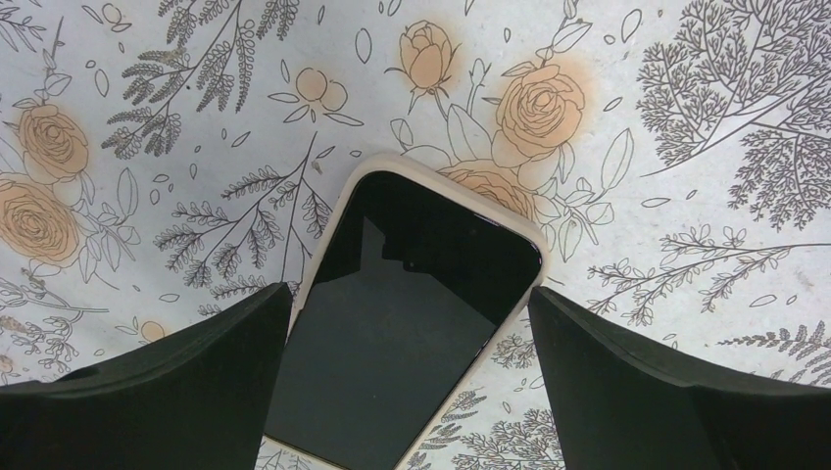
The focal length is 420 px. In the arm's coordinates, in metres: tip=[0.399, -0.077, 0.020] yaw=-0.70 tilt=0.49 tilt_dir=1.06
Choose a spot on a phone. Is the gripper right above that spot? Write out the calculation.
Phone: pixel (428, 264)
Going straight down, the gripper lands at: (412, 287)
Gap right in the image: about 0.006 m
Gap up in the image: about 0.009 m
Image right, in the arm's axes = (cos(yaw), sin(yaw)) = (cos(-0.70), sin(-0.70)) = (0.765, -0.644)
Image up, in the arm's axes = (-sin(yaw), cos(yaw)) = (0.644, 0.765)
Move = gap right * image right + gap up * image up = 0.006 * (0.765, -0.644) + 0.009 * (0.644, 0.765) = (0.010, 0.003) m
Goal = tip + move = (0.399, -0.077) + (0.010, 0.003) = (0.409, -0.074) m
Distance to move = sqrt(0.010^2 + 0.003^2) = 0.010 m
Lined up (within 0.02 m)? 0.010 < 0.02, so yes
